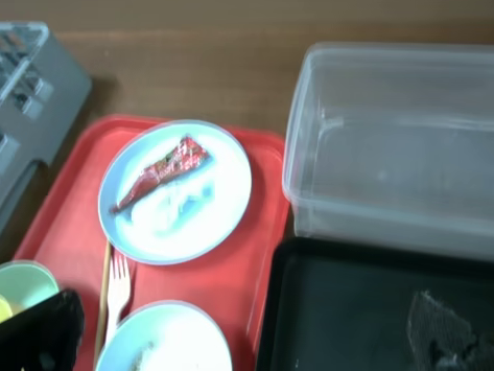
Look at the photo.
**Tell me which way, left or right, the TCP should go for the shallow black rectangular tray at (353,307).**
right

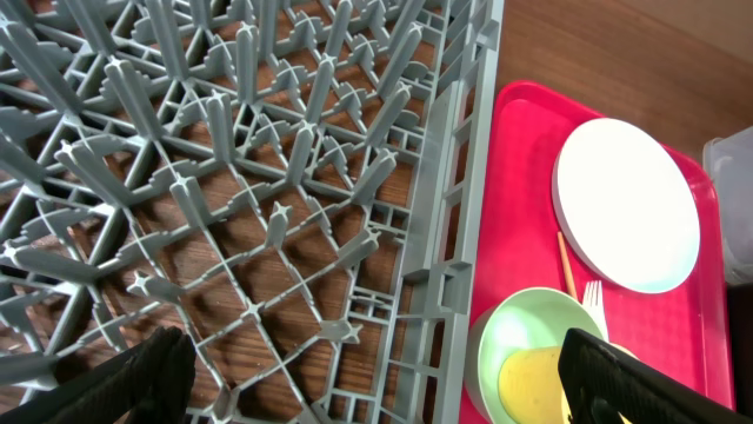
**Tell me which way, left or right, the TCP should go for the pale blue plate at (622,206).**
right

